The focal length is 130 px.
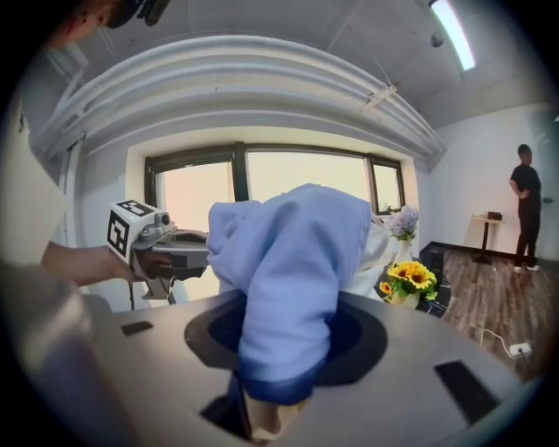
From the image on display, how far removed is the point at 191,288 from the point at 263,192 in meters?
1.264

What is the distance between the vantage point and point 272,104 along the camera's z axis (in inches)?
35.41

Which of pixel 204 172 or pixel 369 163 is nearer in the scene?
pixel 204 172

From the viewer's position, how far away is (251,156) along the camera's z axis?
4.017 ft

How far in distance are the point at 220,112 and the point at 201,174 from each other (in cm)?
57.1

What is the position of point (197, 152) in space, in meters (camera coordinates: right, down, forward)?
(-0.764, -0.637, 1.008)

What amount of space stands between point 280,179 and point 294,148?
1.188ft

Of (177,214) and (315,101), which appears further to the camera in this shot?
(177,214)

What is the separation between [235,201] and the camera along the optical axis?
1131 mm

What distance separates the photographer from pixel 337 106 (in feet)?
3.104

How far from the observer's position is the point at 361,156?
5.058 feet

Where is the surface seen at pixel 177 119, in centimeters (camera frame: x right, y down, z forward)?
(-81.0, -80.4, 71.2)

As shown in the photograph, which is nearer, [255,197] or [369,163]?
[255,197]

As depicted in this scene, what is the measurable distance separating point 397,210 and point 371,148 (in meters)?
1.207

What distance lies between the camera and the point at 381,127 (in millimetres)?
1223

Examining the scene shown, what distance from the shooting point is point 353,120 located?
1.144m

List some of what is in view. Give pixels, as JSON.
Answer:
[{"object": "cloth", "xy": [293, 270]}]

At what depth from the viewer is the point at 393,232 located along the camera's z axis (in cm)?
48.5
